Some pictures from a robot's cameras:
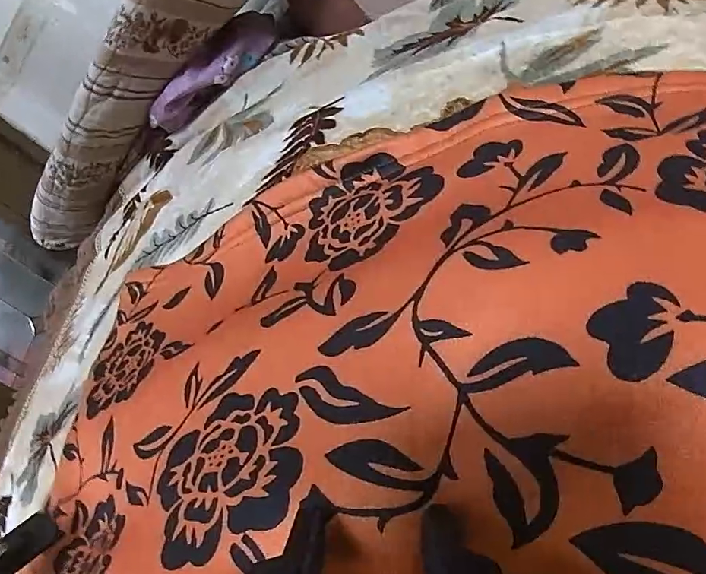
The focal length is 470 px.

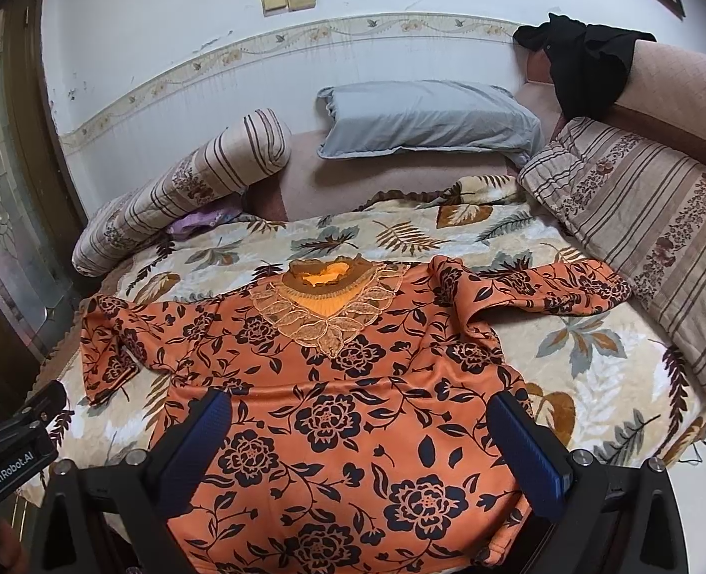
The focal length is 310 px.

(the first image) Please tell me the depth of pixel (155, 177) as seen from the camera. 630 mm or so.
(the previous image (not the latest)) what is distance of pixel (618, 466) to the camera The camera is 84 mm from pixel (618, 466).
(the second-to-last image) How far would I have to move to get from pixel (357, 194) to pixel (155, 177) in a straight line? I'd say 510 mm.
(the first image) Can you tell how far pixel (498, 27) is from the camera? Roughly 314 mm from the viewpoint.
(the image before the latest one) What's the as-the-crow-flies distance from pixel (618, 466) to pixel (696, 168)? I get 104 mm.
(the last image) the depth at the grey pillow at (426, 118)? 627 mm or so.
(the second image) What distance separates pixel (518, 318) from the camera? 410 mm from the camera.
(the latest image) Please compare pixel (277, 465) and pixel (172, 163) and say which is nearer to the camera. Pixel (277, 465) is closest.
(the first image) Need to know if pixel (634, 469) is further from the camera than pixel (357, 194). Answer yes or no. No.
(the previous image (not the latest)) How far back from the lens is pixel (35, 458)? Around 360 mm.
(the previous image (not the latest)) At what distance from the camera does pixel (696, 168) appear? Its depth is about 120 mm.
